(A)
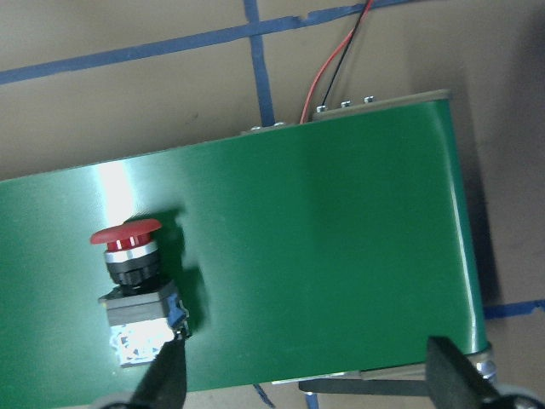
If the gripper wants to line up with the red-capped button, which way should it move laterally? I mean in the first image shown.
left
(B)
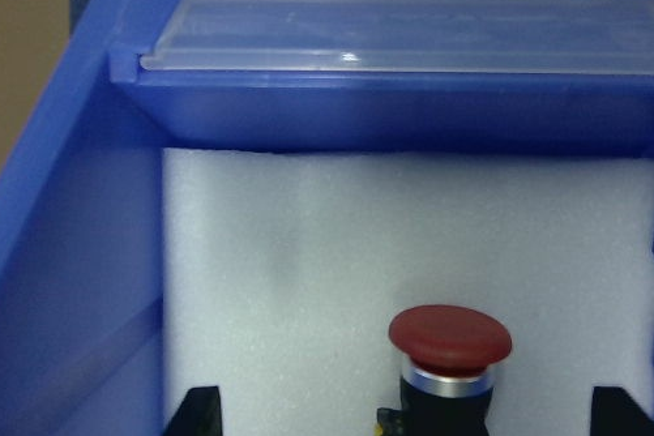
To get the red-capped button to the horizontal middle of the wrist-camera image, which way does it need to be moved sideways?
left
